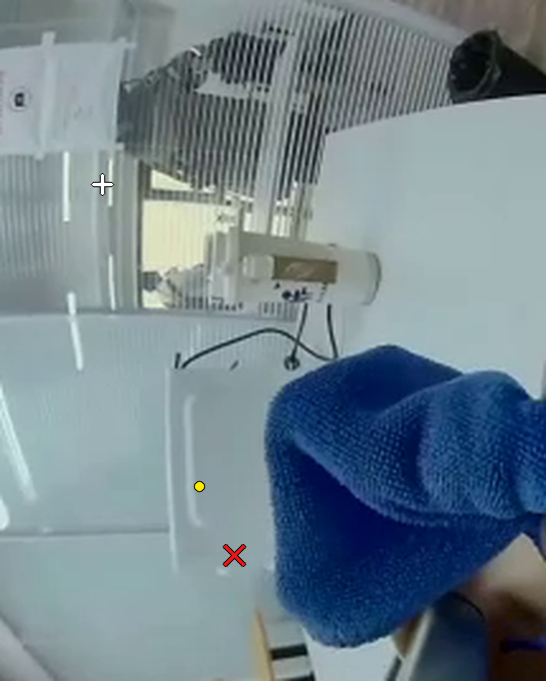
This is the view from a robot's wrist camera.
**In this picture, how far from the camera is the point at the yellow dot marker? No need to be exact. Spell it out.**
Fifty-one centimetres

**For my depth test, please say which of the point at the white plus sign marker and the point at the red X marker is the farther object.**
The point at the white plus sign marker

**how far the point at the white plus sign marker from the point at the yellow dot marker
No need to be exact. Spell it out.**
One hundred two centimetres

